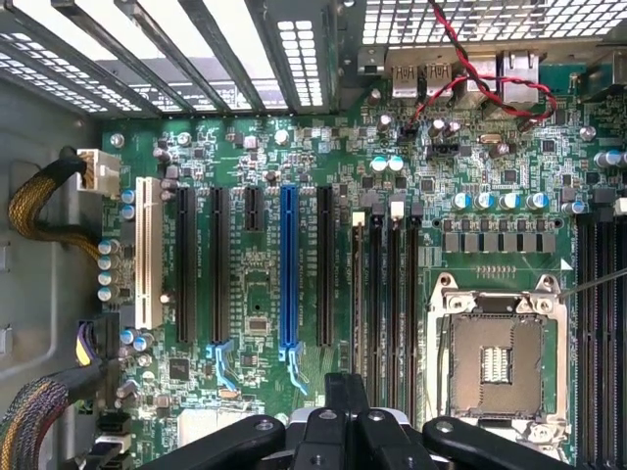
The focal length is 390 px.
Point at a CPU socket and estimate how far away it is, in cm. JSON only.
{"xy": [495, 364], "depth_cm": 21.6}
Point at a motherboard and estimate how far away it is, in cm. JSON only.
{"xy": [294, 313], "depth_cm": 21.6}
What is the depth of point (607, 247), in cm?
20.8
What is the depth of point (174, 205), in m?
0.230
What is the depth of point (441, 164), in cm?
21.9
